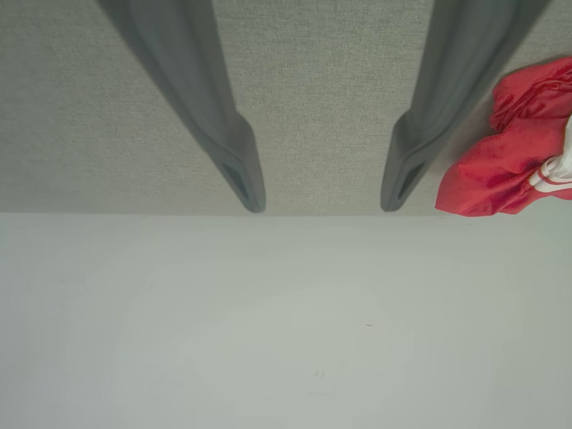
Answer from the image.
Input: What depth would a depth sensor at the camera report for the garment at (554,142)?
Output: about 21.1 centimetres
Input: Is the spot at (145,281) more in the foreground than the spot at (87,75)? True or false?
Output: false
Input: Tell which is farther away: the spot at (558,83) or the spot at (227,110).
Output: the spot at (558,83)
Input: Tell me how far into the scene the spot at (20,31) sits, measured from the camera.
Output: about 22.2 centimetres
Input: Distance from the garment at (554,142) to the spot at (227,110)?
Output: about 27.0 centimetres
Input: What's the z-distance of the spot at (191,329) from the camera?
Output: about 59.1 centimetres
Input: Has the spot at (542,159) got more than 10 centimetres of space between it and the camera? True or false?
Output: true
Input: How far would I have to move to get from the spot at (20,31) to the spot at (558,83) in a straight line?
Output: about 42.4 centimetres
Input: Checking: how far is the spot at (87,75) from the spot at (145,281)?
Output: about 48.5 centimetres
